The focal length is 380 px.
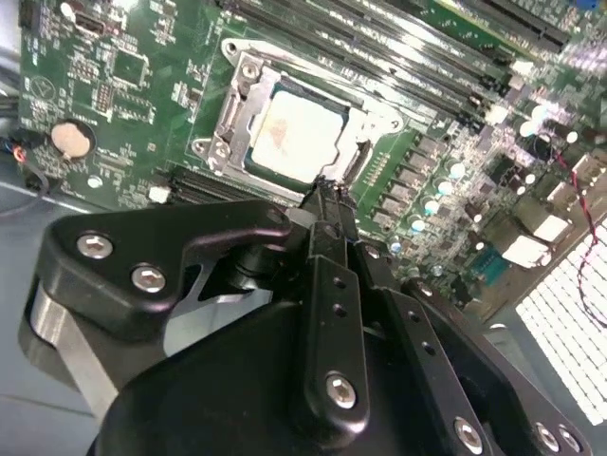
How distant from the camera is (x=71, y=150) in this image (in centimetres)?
20.7

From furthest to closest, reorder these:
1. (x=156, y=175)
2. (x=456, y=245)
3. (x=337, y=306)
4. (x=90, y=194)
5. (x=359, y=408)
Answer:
1. (x=456, y=245)
2. (x=90, y=194)
3. (x=156, y=175)
4. (x=337, y=306)
5. (x=359, y=408)

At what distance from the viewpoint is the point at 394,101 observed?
19.9 cm

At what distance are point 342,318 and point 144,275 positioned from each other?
4.1cm

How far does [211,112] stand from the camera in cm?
20.2

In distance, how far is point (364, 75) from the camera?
0.191m

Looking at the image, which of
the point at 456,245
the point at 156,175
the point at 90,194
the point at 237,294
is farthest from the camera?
the point at 456,245

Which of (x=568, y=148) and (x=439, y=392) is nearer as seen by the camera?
(x=439, y=392)

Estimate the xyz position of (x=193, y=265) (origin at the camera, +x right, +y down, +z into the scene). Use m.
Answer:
(-0.026, 0.010, 0.093)

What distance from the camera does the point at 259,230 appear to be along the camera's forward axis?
0.334 ft

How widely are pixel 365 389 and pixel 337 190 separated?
0.349 feet

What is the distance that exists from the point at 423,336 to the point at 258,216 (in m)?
0.053

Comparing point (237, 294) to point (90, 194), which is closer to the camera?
point (237, 294)

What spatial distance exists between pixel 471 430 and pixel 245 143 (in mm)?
172

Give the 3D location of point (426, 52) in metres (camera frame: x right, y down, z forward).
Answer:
(0.062, -0.086, 0.185)

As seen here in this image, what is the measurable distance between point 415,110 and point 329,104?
0.155ft

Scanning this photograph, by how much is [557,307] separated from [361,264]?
0.509 ft

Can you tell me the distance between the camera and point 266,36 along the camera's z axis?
18.2cm

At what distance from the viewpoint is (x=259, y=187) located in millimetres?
226

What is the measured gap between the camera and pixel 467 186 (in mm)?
227

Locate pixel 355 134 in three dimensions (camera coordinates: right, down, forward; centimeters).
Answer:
(2.9, -4.9, 20.1)

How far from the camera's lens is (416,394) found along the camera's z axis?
72mm
